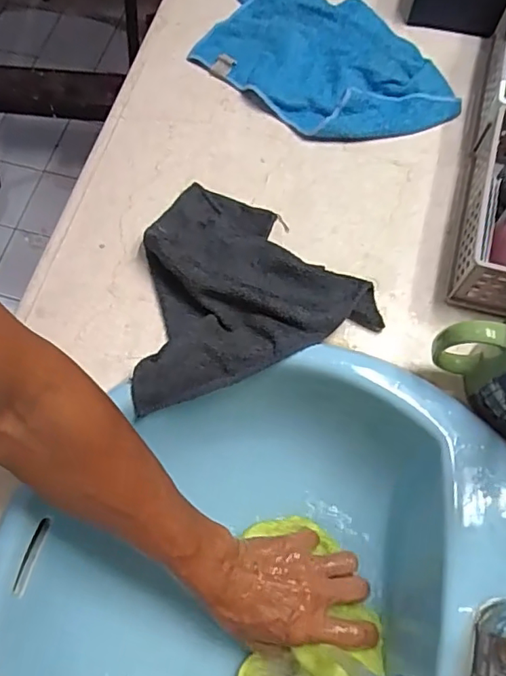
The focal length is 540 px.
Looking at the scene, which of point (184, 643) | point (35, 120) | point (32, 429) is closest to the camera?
point (32, 429)

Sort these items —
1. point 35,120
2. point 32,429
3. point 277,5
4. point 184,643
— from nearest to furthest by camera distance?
1. point 32,429
2. point 184,643
3. point 277,5
4. point 35,120

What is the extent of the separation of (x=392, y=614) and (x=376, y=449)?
0.523 ft

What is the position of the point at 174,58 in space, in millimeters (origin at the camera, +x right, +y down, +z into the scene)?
(-89, -314, 613)

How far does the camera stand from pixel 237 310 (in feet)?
1.56

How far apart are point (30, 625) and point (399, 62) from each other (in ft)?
2.07

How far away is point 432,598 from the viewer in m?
0.49

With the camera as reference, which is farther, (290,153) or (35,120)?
(35,120)

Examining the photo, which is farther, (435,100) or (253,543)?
(435,100)

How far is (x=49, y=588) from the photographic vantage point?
0.42 m

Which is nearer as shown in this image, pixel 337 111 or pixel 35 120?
pixel 337 111

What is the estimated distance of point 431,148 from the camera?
566 mm

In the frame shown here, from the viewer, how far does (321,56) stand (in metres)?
0.60

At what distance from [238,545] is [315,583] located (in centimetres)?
7.1

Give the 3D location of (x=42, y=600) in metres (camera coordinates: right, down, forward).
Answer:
(-0.169, 0.211, 0.413)

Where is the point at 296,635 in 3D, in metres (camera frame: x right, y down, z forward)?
(0.035, 0.239, 0.425)

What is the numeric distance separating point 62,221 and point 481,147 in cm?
41.3

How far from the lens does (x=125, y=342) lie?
480 millimetres

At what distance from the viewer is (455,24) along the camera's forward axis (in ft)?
2.04

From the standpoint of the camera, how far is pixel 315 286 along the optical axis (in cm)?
47.8

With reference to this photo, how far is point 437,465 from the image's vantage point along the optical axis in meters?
0.45

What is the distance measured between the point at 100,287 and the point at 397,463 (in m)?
0.31

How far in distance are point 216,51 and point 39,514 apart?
0.52 meters
